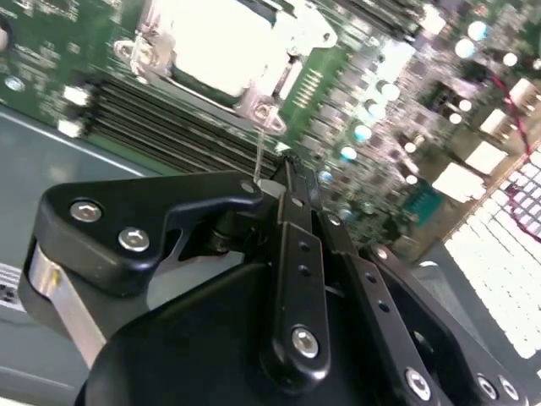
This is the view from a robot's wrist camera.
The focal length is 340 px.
- Need depth of the point at 252,244 from the camera. [centimetres]
- 11.6 cm
- How far would I have to move to get from the point at 252,244 to the point at 459,197 in a straight line? [centimetres]
- 13.9 cm
- Report the depth difference of the point at 325,41 with respect to the point at 127,217. [centimetres]
- 9.9 cm
- At what distance from the camera does the point at 346,131 appear? [centimetres]
- 20.4 cm
- Tell me the distance between the point at 280,226 and the point at 325,41. [centimetres]
- 12.3 cm
- Can you tell how far the point at 208,76 is from the camera? [centimetres]
- 18.2 cm
- Which is farther from the spot the photo was taken from, the point at 280,226 or the point at 459,197?
- The point at 459,197
